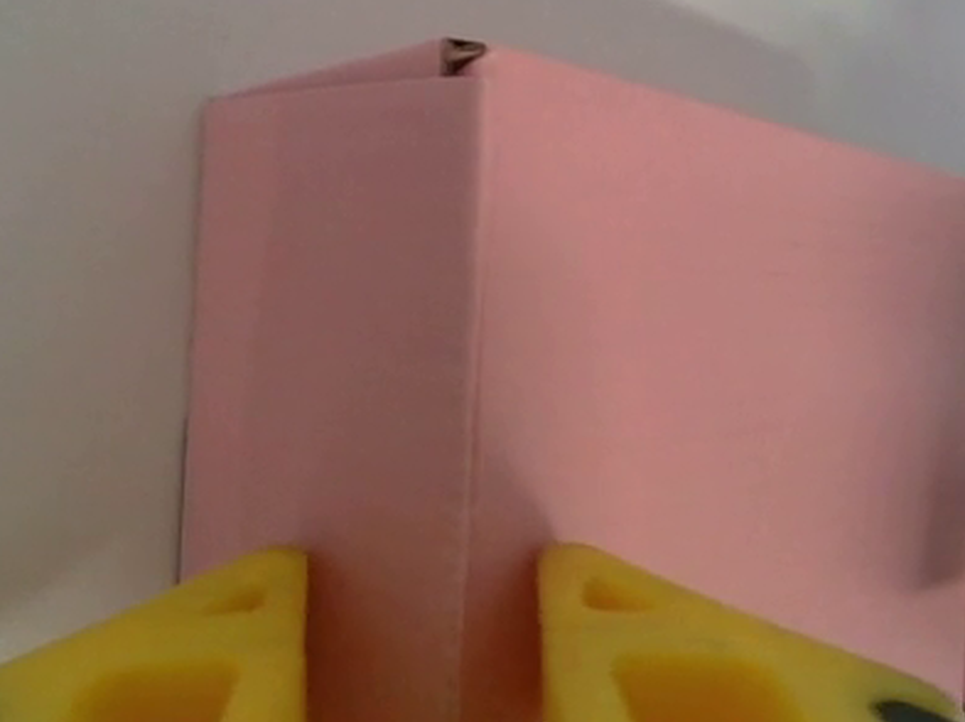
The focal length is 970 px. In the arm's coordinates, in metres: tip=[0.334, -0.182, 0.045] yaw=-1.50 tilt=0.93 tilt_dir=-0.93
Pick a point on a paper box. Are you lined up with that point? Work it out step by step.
Paper box: pixel (526, 303)
Where the gripper would land if lowered vertically: (435, 597)
Error right in the image ~ 0.001 m
Error up in the image ~ 0.029 m
Image right, in the arm's axes = (cos(yaw), sin(yaw)) = (cos(-1.50), sin(-1.50)) = (0.071, -0.997)
Image up, in the arm's axes = (-sin(yaw), cos(yaw)) = (0.997, 0.071)
Move = error right * image right + error up * image up = 0.001 * (0.071, -0.997) + 0.029 * (0.997, 0.071) = (0.029, 0.001) m
Goal = tip + move = (0.334, -0.182) + (0.029, 0.001) = (0.363, -0.181) m
Distance to move = sqrt(0.029**2 + 0.001**2) = 0.029 m
Lined up (within 0.02 m)? 0.029 >= 0.02, so no
